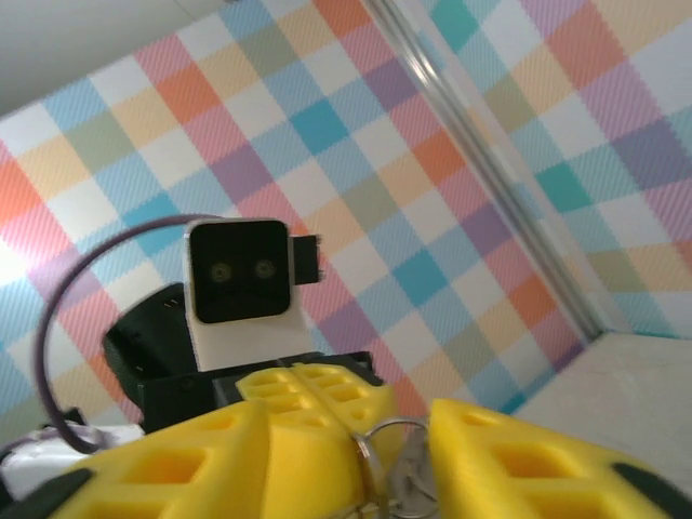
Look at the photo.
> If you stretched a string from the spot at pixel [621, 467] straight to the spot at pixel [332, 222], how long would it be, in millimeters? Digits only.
749
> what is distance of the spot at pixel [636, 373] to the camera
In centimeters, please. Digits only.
67
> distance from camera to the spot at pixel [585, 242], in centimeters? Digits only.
77
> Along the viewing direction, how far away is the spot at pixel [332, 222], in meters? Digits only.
0.80
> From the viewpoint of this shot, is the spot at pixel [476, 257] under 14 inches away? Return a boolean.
False
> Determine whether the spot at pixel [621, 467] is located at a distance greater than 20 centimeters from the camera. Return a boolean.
False
